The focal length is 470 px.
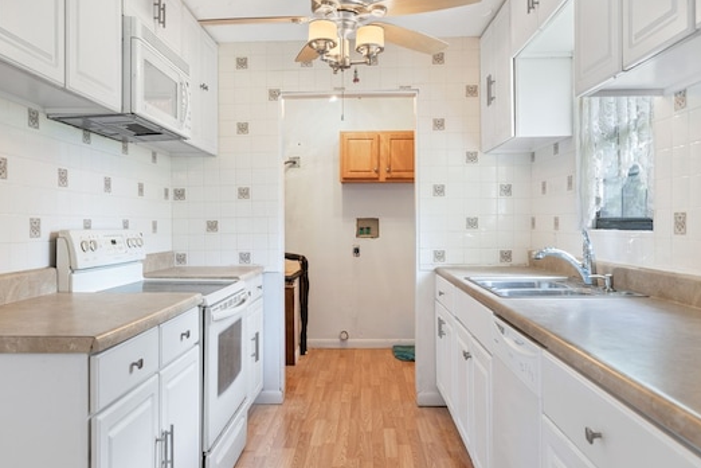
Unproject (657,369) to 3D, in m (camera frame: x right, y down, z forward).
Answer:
(0.56, 0.25, 0.87)

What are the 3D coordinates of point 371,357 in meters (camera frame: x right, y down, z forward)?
(0.18, 1.10, 4.19)

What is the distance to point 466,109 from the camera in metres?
3.02

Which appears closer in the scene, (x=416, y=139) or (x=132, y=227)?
(x=132, y=227)

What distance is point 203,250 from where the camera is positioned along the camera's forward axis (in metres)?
3.05

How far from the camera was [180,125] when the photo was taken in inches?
90.0

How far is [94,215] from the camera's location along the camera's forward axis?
214 cm

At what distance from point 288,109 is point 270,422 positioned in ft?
9.58

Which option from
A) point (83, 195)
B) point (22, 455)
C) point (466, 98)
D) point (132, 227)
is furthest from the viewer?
point (466, 98)

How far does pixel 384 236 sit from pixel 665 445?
377cm

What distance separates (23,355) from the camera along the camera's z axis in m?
1.10

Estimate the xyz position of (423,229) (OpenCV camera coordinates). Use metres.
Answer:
(0.47, -0.03, 3.03)

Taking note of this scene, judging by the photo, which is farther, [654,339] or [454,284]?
[454,284]

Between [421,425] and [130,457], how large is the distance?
5.99ft

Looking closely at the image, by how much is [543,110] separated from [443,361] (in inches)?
58.5

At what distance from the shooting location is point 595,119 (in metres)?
2.24

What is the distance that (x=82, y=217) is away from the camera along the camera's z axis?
2043 millimetres

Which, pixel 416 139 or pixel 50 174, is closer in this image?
pixel 50 174

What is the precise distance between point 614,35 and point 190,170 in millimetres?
2491

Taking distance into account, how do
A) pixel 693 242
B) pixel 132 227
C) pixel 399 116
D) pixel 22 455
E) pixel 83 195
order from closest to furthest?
1. pixel 22 455
2. pixel 693 242
3. pixel 83 195
4. pixel 132 227
5. pixel 399 116

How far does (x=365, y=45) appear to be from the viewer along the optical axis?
6.26ft

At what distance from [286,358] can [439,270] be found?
5.53 feet

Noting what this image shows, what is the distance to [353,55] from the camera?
10.2 feet
